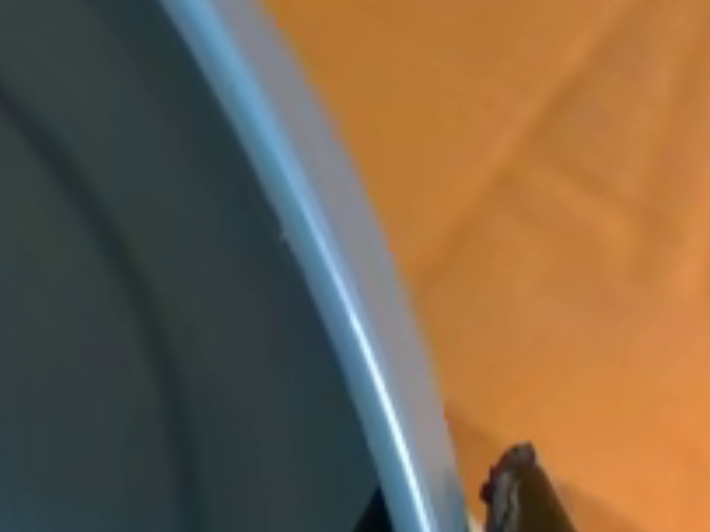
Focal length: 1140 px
From the viewpoint of this photo, point <610, 124> is 18 inches away.
Point <15, 50> and point <603, 449> differ in depth, and the closer of them is point <15, 50>.
As the crow flies, point <610, 124> to point <603, 449> is 7 inches.
